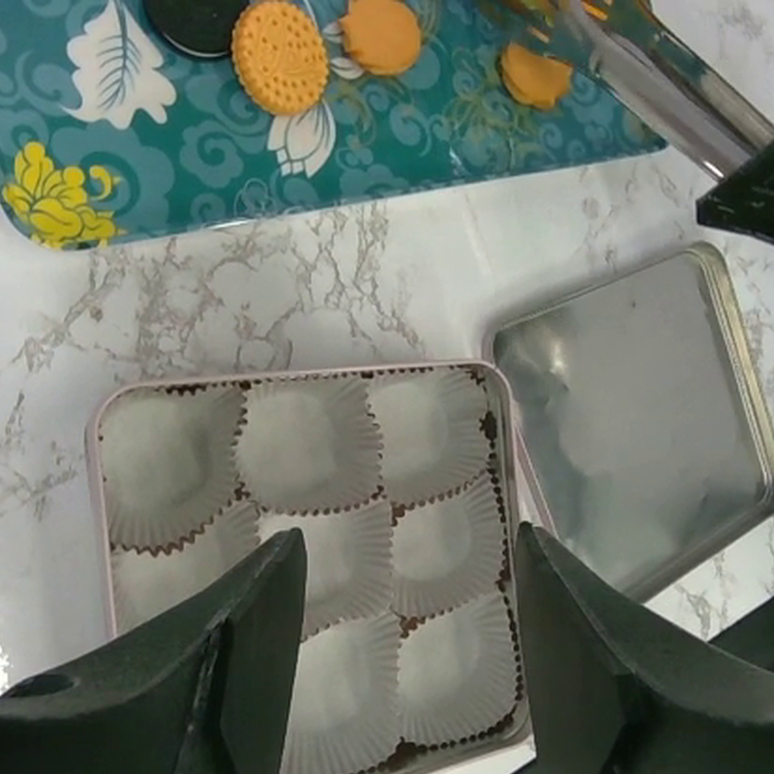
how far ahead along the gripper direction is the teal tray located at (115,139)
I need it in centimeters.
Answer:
Around 22.8 centimeters.
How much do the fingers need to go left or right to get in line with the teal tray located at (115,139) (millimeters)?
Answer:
Left 129 millimeters.
